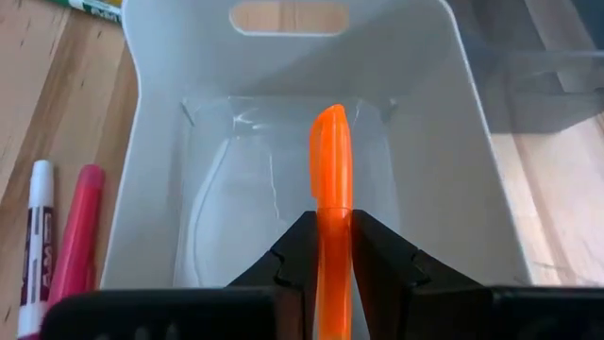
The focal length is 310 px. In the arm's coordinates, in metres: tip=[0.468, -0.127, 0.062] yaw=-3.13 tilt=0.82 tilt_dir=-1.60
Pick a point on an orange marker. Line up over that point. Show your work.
Orange marker: at (329, 161)
Going straight down, the gripper lands at: (338, 223)
Error right in the picture ≈ -0.005 m
Error up in the picture ≈ 0.015 m
Picture right, in the arm's axes = (cos(yaw), sin(yaw)) = (cos(-3.13), sin(-3.13)) = (-1.000, -0.012)
Picture up, in the arm's axes = (-sin(yaw), cos(yaw)) = (0.012, -1.000)
Move = error right * picture right + error up * picture up = -0.005 * (-1.000, -0.012) + 0.015 * (0.012, -1.000) = (0.005, -0.015) m
New position = tip + move = (0.468, -0.127) + (0.005, -0.015) = (0.473, -0.142) m
Distance to move = sqrt(0.005^2 + (-0.015)^2) = 0.016 m
Lined up before moving (within 0.02 m)? 0.016 < 0.02, so yes
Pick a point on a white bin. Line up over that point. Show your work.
White bin: at (452, 123)
Going straight down, the gripper lands at: (338, 223)
Error right in the picture ≈ 0.056 m
Error up in the picture ≈ 0.049 m
Picture right, in the arm's axes = (cos(yaw), sin(yaw)) = (cos(-3.13), sin(-3.13)) = (-1.000, -0.012)
Picture up, in the arm's axes = (-sin(yaw), cos(yaw)) = (0.012, -1.000)
Move = error right * picture right + error up * picture up = 0.056 * (-1.000, -0.012) + 0.049 * (0.012, -1.000) = (-0.055, -0.050) m
New position = tip + move = (0.468, -0.127) + (-0.055, -0.050) = (0.413, -0.177) m
Distance to move = sqrt((-0.055)^2 + (-0.050)^2) = 0.074 m
Lined up before moving (within 0.02 m)? 0.074 >= 0.02, so no
